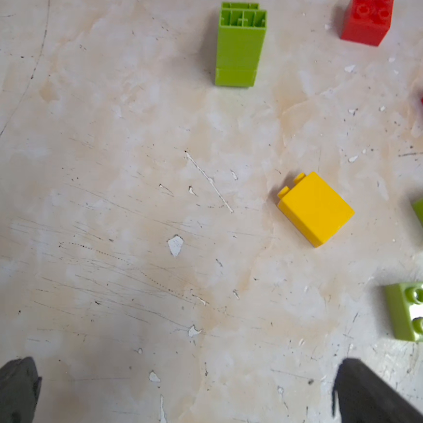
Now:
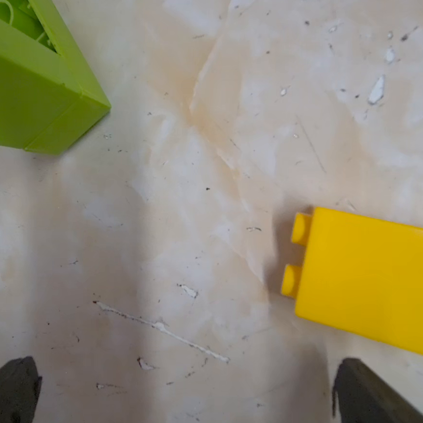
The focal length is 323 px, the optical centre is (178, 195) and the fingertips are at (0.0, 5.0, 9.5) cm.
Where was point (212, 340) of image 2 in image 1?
[231, 200]
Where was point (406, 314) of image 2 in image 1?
[320, 222]
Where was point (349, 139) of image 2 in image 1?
[334, 166]
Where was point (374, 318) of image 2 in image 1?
[310, 218]
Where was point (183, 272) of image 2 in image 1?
[237, 167]
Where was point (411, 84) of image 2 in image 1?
[365, 164]
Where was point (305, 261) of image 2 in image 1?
[295, 187]
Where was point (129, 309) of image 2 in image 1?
[200, 165]
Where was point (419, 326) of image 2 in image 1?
[323, 229]
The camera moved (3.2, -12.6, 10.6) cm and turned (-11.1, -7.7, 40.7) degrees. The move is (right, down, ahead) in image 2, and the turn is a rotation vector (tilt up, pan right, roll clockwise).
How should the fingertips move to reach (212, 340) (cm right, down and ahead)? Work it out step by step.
Same point in image 1: (231, 200)
Lens distortion: small
Without the rotation = (231, 200) rotated by (11.1, 7.7, -40.7) degrees = (243, 88)
Disparity in y = 88 − 340 = -252 px
Pixels from centre = 88 − 195 = -107 px
Depth = (focal length × move down − pixels from centre × move ahead) / disparity = (323 × (-12.6) − (-107) × 10.6) / (-252) = (-4069.8 − (-1134.2)) / (-252) = -2935.6 / (-252) = 11.6 cm
Right of the camera ≈ 1.2 cm
Down from the camera ≈ 4.9 cm
From the fingertips = (right, down, depth) − fingertips = (1.2, 4.9, 11.6) − (0.0, 5.0, 9.5) = (1.2, -0.1, 2.1) cm
Is that point where the fingertips would close? no
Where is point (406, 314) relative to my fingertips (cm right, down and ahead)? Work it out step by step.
Same point in image 1: (320, 222)
Lens distortion: small
Without the rotation = (320, 222) rotated by (11.1, 7.7, -40.7) degrees = (336, 38)
Disparity in y = 38 − 314 = -276 px
Pixels from centre = 38 − 195 = -157 px
Depth = (focal length × move down − pixels from centre × move ahead) / disparity = (323 × (-12.6) − (-157) × 10.6) / (-276) = (-4069.8 − (-1664.2)) / (-276) = -2405.6 / (-276) = 8.7 cm
Right of the camera ≈ 6.2 cm
Down from the camera ≈ 3.0 cm
From the fingertips = (right, down, depth) − fingertips = (6.2, 3.0, 8.7) − (0.0, 5.0, 9.5) = (6.2, -2.0, -0.8) cm
Is that point where the fingertips would close? no
